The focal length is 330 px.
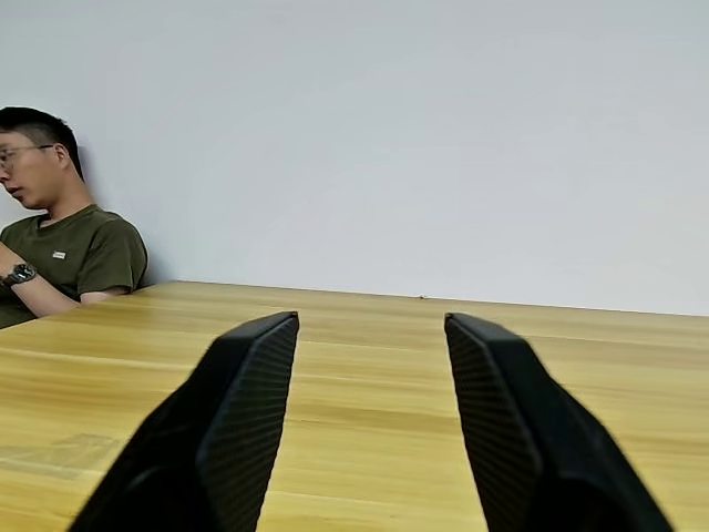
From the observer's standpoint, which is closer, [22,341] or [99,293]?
[22,341]

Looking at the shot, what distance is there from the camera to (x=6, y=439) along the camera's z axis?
0.29 metres

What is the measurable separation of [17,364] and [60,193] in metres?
0.57

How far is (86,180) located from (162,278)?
0.31 meters

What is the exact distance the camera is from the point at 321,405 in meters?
0.39

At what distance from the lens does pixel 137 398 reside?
0.37 meters

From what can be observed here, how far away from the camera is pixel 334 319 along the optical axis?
0.66 metres

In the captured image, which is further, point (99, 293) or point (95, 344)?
point (99, 293)

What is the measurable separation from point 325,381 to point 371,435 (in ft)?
0.37

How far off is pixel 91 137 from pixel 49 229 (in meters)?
0.25

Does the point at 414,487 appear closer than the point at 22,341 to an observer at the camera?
Yes

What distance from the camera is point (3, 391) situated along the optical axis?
0.36m

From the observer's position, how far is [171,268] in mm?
914

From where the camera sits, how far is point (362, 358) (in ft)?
1.66

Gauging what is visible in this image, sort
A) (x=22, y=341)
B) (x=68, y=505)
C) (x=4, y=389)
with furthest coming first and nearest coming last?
1. (x=22, y=341)
2. (x=4, y=389)
3. (x=68, y=505)

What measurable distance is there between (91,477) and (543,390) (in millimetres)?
349

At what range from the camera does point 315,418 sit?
364 millimetres

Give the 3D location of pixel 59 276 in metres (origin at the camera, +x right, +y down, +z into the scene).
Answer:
(-0.688, -0.024, 0.764)

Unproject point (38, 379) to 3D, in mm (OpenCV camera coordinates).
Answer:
(-376, 108, 387)

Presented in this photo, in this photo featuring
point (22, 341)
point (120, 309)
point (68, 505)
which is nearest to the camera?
point (68, 505)

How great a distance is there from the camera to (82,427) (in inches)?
12.59

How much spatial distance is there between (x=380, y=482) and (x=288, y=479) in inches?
3.05

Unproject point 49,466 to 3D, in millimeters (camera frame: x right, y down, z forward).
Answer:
(-256, 147, 271)
